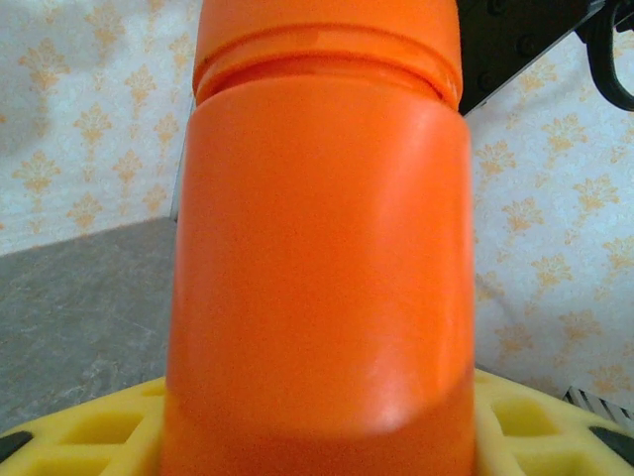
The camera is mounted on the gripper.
- Would you say the point at (50, 338) or the point at (116, 15) is farther from the camera?
A) the point at (116, 15) B) the point at (50, 338)
- A
- Would you say the point at (582, 420) or the point at (129, 96) is farther from the camera?
A) the point at (129, 96) B) the point at (582, 420)
- A
- Would you say the point at (120, 407) or the point at (68, 261) is farther from the camera?
A) the point at (68, 261) B) the point at (120, 407)
- A
- What depth does the camera see the point at (523, 24) at?
A) 10.8cm B) 23.8cm C) 16.1cm
- A
- What's the 3D distance the point at (523, 24) to the point at (120, 407)?
A) 45.9cm B) 24.9cm C) 7.4cm D) 13.5cm
- D
